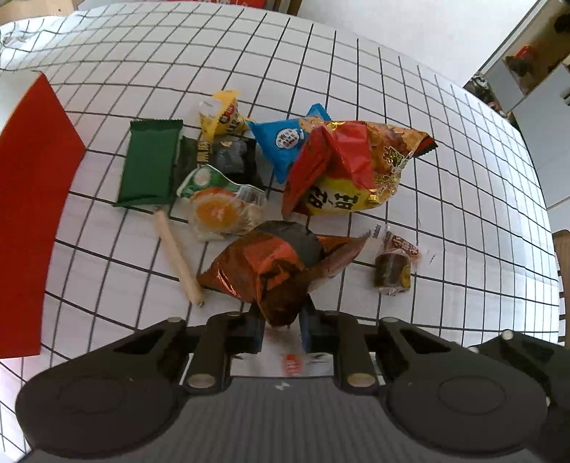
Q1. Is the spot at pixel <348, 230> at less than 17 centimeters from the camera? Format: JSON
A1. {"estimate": false}

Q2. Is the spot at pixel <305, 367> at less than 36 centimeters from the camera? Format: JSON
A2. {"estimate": true}

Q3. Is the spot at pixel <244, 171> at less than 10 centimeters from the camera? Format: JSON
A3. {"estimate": false}

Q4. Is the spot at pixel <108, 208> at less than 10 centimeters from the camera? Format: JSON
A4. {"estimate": false}

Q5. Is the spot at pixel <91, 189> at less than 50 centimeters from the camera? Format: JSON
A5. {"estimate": true}

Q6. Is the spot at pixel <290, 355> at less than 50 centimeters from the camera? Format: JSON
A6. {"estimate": true}

